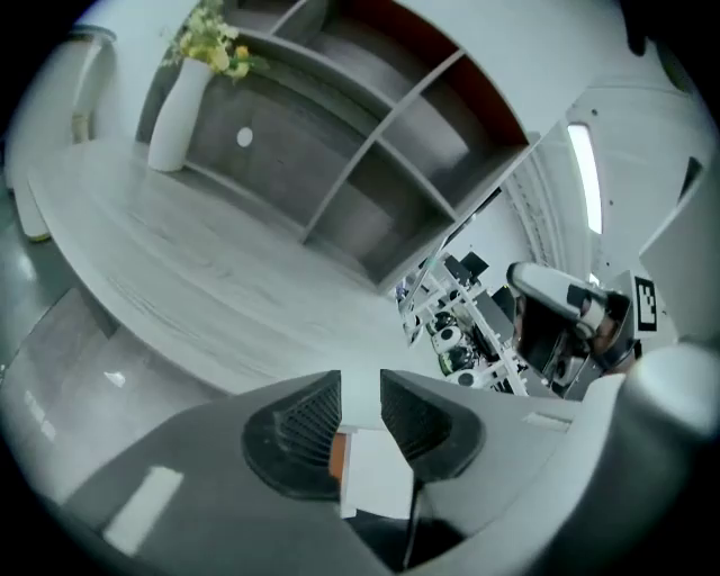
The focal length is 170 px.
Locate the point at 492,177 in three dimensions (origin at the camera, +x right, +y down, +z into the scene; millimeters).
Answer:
(312, -261, 295)

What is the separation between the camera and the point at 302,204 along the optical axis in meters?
0.429

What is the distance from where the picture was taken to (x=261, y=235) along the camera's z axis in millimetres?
301

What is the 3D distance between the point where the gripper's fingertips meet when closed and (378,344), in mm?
220

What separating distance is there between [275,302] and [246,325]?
0.191 ft

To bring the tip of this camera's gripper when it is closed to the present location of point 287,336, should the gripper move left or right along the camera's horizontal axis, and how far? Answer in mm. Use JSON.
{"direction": "left", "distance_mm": 102}

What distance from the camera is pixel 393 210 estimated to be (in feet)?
1.485

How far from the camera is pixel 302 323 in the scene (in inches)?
9.36

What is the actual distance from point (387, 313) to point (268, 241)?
0.323m

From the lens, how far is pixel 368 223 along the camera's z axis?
1.550ft

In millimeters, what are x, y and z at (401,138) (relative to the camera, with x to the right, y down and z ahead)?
(104, -370, 334)

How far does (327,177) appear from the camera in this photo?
1.287 feet

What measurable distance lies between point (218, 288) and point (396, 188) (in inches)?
17.90

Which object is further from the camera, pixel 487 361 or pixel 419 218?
pixel 487 361

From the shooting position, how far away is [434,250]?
460 millimetres

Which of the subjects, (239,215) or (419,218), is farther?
(419,218)

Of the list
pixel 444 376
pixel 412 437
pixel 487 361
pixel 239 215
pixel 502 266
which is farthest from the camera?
pixel 502 266

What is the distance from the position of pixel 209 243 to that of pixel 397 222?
0.450m

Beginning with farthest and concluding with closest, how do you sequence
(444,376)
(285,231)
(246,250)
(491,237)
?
(491,237) → (444,376) → (285,231) → (246,250)

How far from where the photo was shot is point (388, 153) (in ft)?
0.910

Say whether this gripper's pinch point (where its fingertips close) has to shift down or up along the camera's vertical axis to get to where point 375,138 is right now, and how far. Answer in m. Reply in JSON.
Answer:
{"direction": "up", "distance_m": 0.324}

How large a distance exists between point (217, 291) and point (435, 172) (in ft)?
1.759

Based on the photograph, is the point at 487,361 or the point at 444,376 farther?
the point at 487,361

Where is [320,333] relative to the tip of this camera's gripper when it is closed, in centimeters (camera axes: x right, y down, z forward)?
(-6.7, 1.6, 13.8)

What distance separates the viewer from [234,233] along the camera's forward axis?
0.255 meters

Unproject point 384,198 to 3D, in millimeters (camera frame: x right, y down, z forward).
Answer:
(69, -246, 431)

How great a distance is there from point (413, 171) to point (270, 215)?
0.337m
